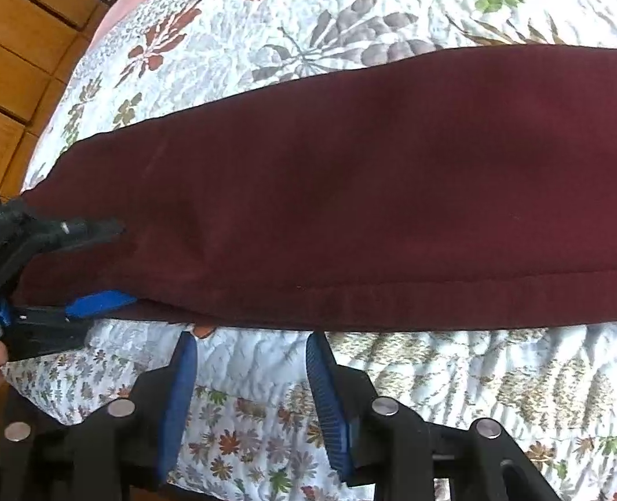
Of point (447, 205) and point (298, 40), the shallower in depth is point (447, 205).
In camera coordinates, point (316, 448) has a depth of 14.4cm.
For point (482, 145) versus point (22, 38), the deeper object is point (22, 38).
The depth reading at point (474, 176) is 15.1cm.
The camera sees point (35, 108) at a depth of 134.4cm.
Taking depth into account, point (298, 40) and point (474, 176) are 18.6cm apart.
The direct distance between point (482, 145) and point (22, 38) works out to 225.6cm.
